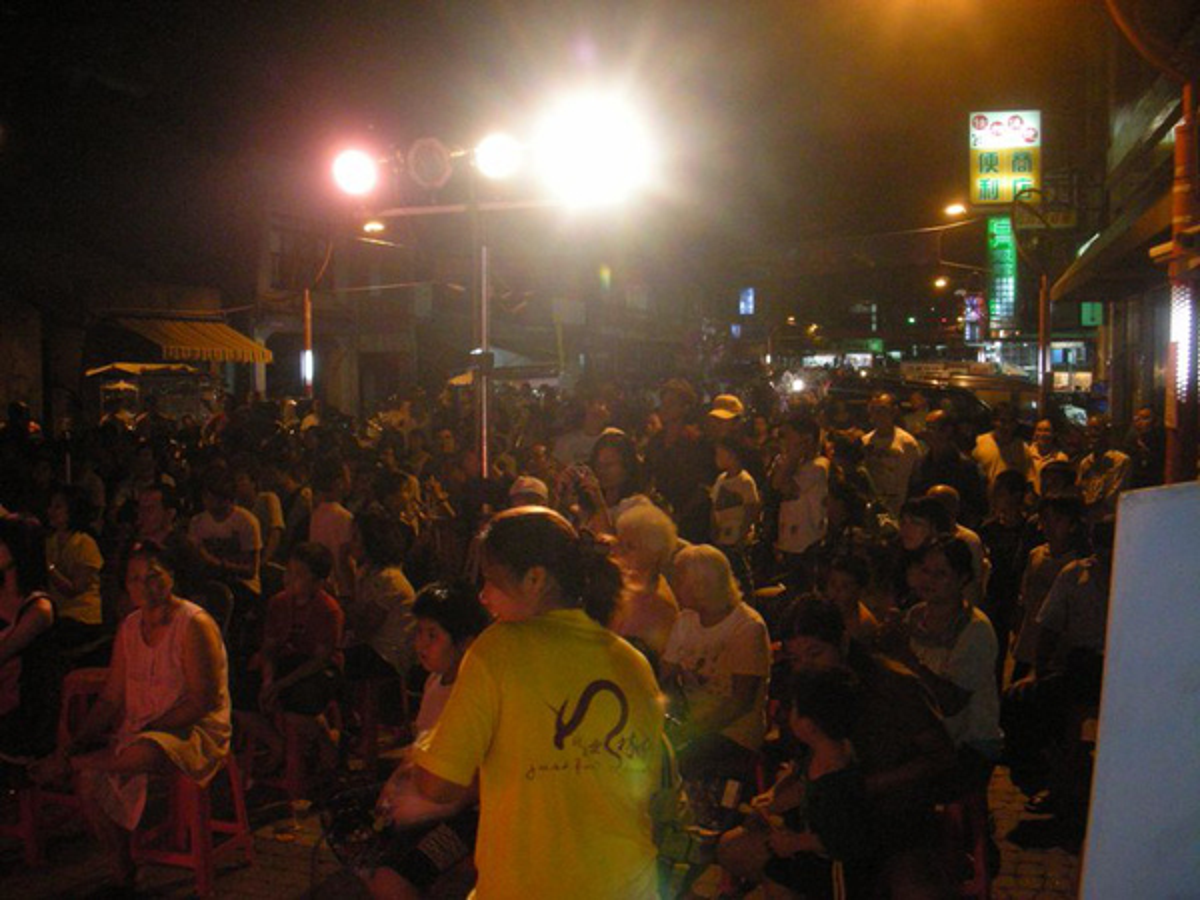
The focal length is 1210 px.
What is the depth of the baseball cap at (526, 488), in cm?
589.1
